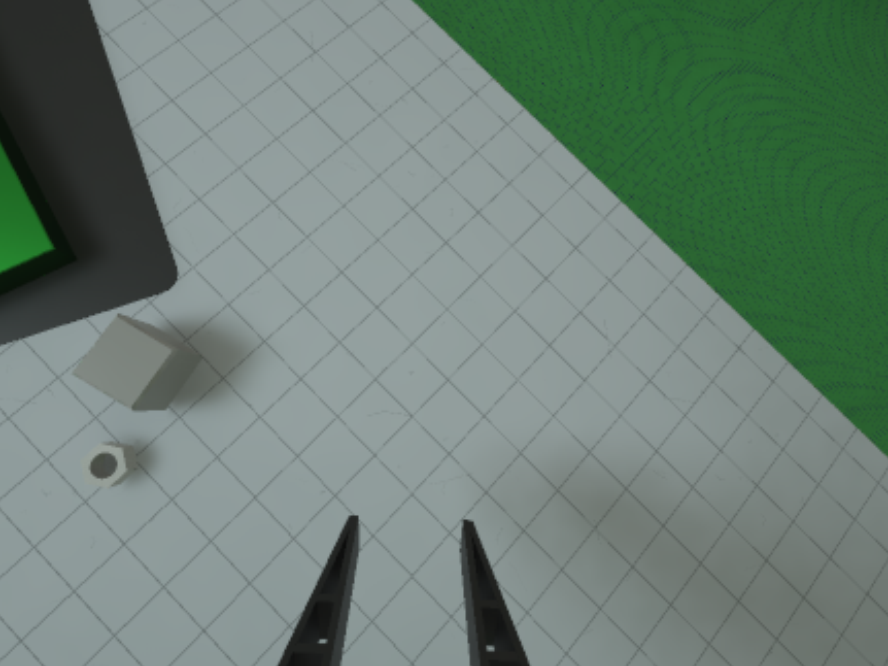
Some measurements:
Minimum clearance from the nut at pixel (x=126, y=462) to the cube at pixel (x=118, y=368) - 19 mm
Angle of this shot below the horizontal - 76 deg
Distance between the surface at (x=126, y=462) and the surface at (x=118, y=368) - 43 mm
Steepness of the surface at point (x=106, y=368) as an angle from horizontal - 0 deg
